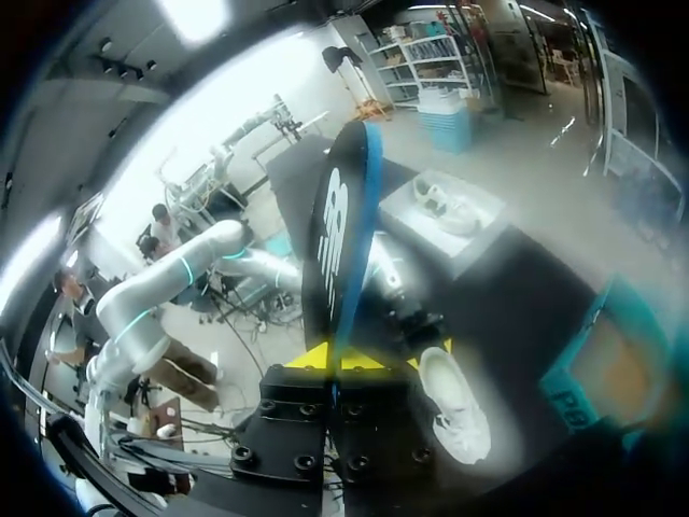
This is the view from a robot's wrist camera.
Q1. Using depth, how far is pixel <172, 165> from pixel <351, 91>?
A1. Around 3.81 metres, point to point.

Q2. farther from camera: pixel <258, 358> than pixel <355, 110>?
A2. No.

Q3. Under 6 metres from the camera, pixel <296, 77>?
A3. Yes.

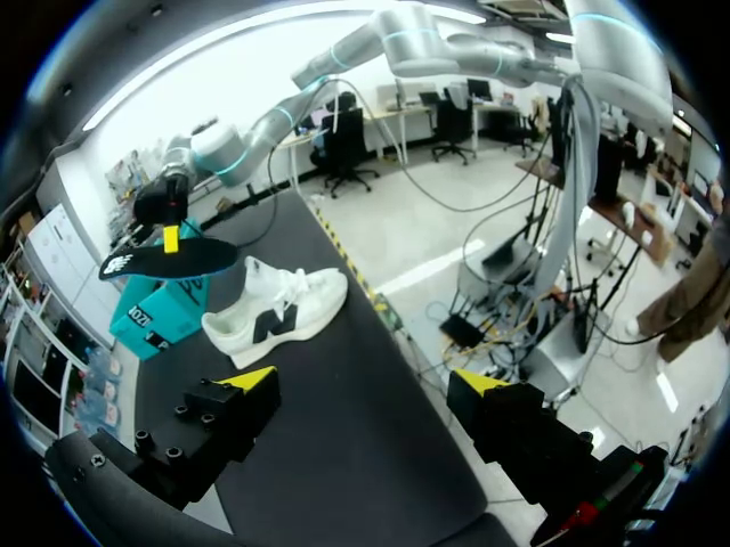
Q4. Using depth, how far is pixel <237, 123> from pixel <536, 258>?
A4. Around 3.32 metres, point to point.

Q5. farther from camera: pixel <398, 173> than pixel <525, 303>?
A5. Yes.

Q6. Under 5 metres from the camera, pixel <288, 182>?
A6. Yes.

